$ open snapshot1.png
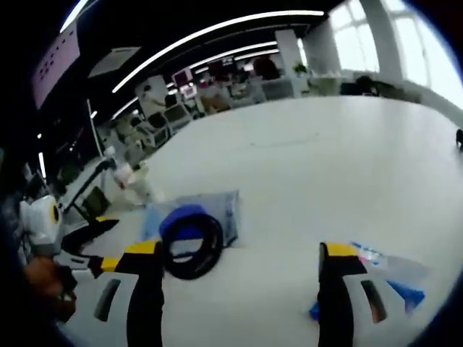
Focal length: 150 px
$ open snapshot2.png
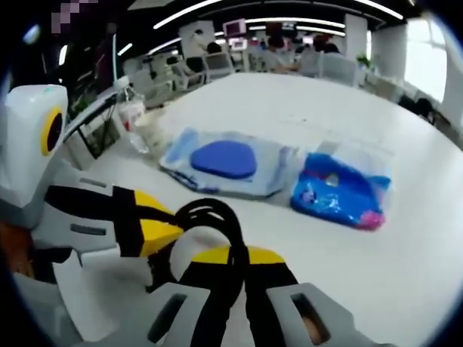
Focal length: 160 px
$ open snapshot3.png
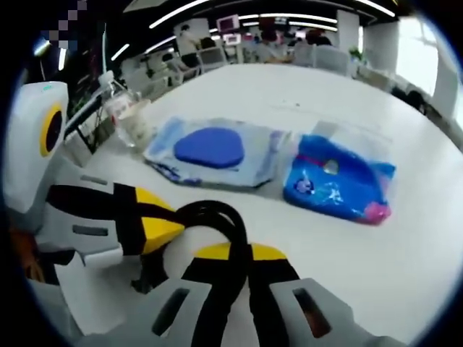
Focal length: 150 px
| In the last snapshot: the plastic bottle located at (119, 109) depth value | 0.21 m |
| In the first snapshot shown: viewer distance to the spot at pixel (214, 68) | 2.62 m |
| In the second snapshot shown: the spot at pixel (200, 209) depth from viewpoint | 0.15 m |
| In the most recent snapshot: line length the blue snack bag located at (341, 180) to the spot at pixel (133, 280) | 0.25 m |
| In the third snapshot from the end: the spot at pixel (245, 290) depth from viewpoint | 0.15 m |
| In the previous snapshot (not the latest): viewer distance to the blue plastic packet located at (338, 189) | 0.17 m |
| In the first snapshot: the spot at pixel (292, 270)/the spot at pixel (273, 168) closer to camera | the spot at pixel (292, 270) |
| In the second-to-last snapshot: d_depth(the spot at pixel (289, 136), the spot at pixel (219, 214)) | 0.14 m |
